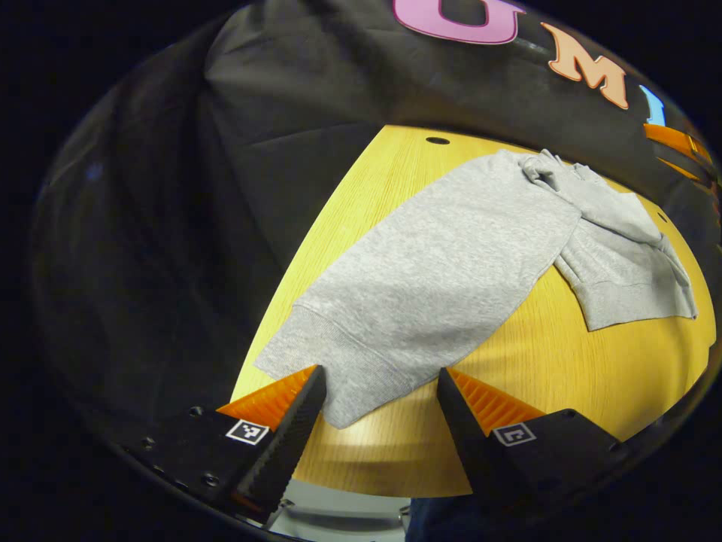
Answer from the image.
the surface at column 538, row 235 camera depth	21.2 centimetres
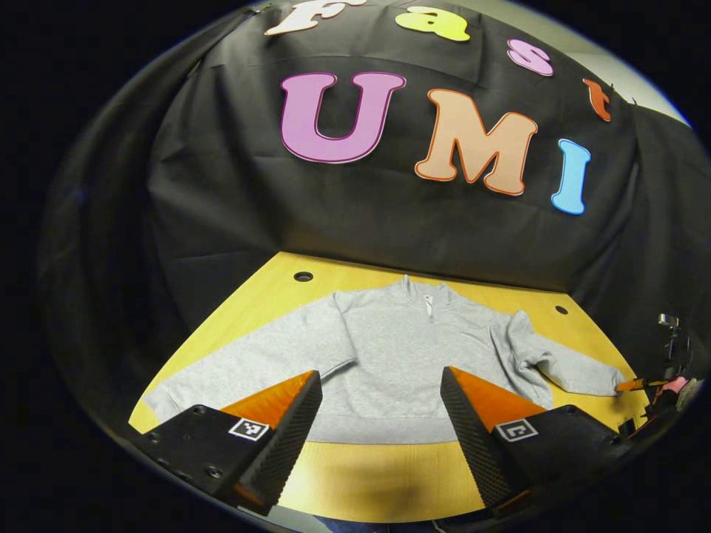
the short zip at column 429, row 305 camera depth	54.9 centimetres
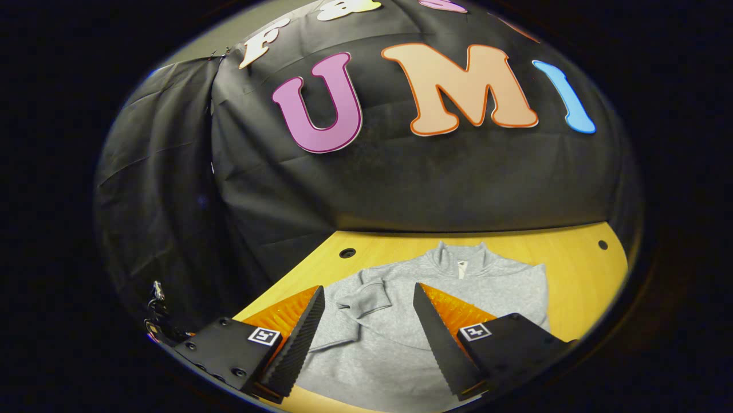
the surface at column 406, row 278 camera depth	37.7 centimetres
